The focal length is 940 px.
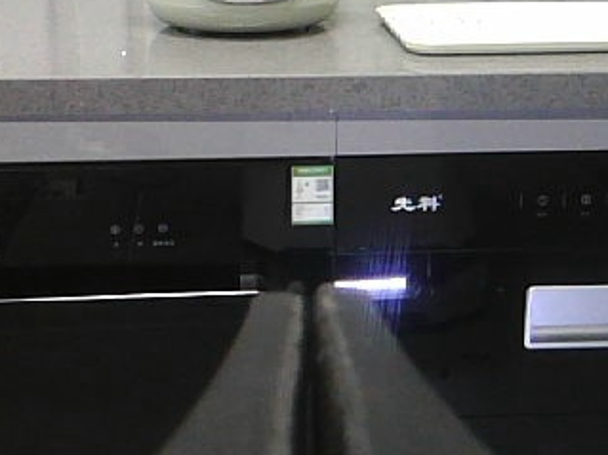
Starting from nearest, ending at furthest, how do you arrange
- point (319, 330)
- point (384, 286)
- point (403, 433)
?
point (403, 433) < point (319, 330) < point (384, 286)

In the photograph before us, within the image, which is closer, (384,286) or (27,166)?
(27,166)

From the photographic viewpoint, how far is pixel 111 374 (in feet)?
3.36

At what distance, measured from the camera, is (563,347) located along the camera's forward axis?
3.485 ft

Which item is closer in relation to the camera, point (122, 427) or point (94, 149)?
point (94, 149)

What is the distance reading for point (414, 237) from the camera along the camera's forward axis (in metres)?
1.00

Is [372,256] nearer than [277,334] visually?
No

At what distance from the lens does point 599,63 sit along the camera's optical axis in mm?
963

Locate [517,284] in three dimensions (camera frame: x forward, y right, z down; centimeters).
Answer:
(103.1, 22.9, 6.1)

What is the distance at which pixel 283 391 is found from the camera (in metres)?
0.09

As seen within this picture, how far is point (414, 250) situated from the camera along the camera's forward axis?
3.302 ft

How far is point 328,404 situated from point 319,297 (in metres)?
0.02

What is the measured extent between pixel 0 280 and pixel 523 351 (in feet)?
1.84

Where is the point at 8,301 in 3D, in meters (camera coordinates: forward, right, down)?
(0.975, -0.300, 0.074)

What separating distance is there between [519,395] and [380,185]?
297 millimetres

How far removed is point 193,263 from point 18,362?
0.21m

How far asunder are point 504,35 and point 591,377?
0.40 m

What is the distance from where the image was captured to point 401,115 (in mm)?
944

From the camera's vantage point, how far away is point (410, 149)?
962 millimetres

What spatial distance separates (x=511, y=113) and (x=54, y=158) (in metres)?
0.46

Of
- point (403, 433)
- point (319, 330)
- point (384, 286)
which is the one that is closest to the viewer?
point (403, 433)

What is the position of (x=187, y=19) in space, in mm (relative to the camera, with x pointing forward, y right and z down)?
(1074, -136, -240)

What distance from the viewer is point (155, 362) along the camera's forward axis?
1024 millimetres
